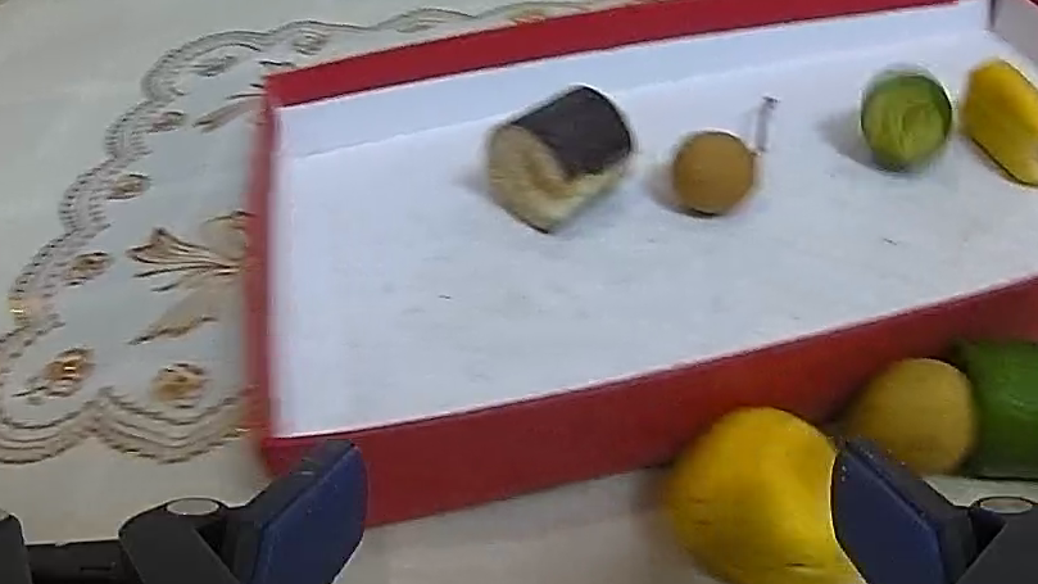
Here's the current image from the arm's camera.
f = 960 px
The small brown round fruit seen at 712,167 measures 3 centimetres across.
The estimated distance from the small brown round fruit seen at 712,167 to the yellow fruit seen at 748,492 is 13 centimetres.
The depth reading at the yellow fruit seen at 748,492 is 19 centimetres.
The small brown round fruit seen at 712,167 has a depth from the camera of 30 centimetres.
